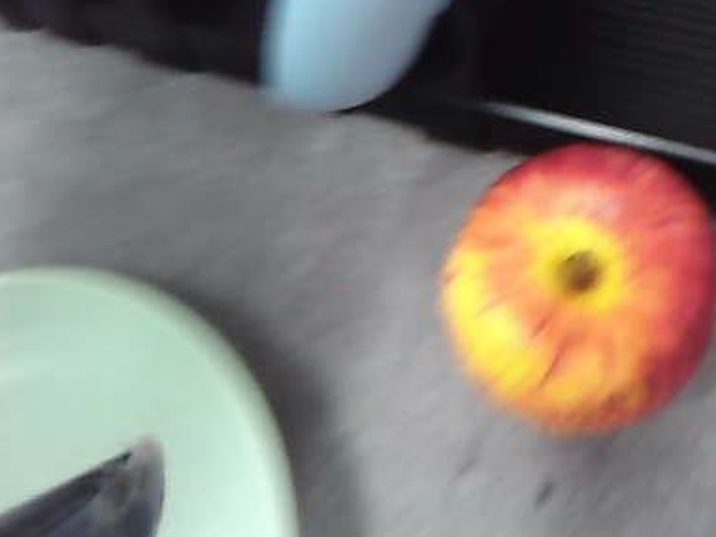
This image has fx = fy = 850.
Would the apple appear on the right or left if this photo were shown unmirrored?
right
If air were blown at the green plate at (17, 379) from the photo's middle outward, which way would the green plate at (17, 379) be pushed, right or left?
left
